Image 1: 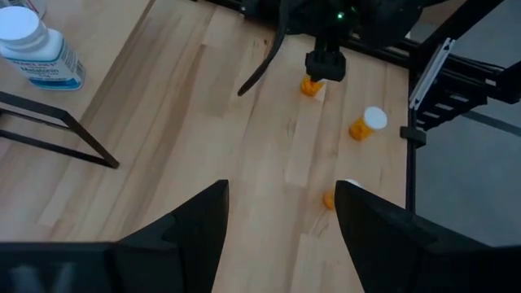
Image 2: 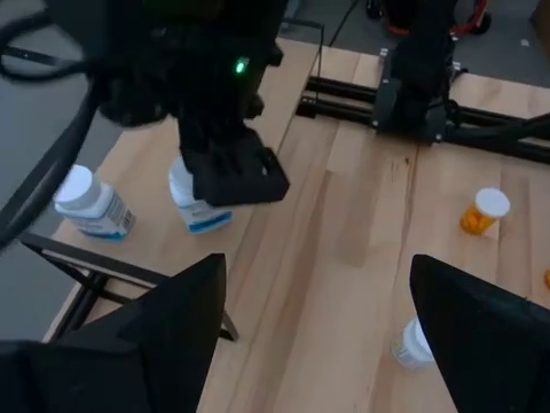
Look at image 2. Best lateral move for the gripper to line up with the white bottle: left.
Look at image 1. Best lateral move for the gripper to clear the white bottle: right.
